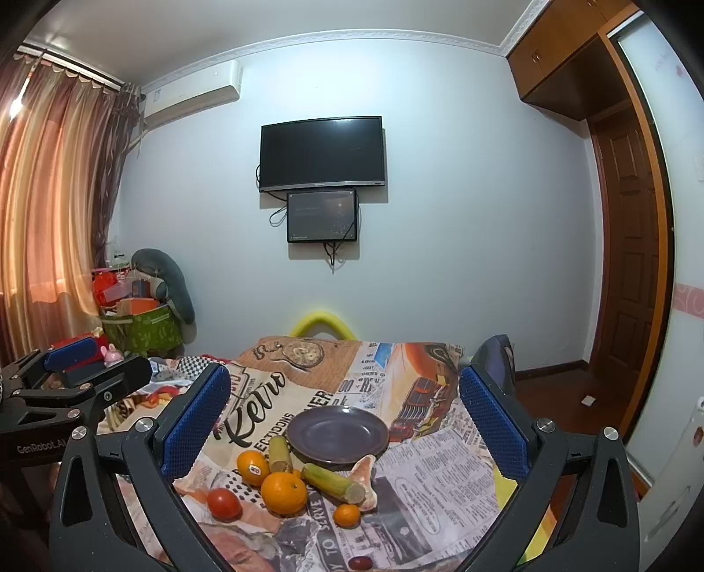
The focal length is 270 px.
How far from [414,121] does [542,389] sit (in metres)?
1.957

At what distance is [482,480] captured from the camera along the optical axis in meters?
0.318

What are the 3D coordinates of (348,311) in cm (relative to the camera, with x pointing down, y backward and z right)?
(11.6, -158.8, 2.6)

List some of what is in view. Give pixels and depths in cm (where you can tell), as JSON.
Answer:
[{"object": "pomelo wedge", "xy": [363, 478]}, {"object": "dark purple plate", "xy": [338, 434], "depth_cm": 47.8}]

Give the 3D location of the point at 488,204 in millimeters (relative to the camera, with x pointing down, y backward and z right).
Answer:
(-528, -1428, 876)

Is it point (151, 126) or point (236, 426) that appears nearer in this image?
point (236, 426)

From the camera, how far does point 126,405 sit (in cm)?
51.5

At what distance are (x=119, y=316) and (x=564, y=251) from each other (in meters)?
2.918

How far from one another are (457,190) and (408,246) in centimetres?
46.3

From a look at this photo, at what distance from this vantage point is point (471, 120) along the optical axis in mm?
1346

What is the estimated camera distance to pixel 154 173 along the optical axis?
153.6 cm

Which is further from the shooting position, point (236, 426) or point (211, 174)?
point (211, 174)

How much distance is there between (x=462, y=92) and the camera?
1.311 metres

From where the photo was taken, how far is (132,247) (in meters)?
1.622

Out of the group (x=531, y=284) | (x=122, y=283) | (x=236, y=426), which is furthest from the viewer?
(x=531, y=284)

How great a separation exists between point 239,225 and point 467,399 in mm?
1667

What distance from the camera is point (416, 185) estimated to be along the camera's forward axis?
1.446 meters

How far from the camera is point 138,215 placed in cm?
158.8
